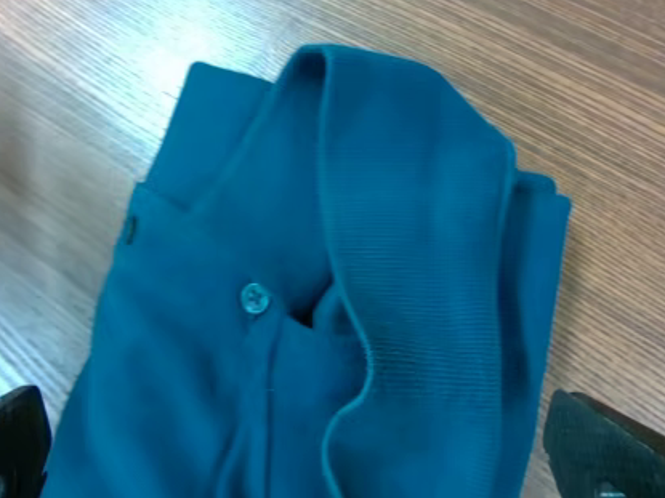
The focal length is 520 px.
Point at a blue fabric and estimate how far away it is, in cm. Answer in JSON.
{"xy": [335, 191], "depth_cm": 16.8}
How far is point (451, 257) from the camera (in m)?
0.171
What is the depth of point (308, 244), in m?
0.186
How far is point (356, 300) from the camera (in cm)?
16.7
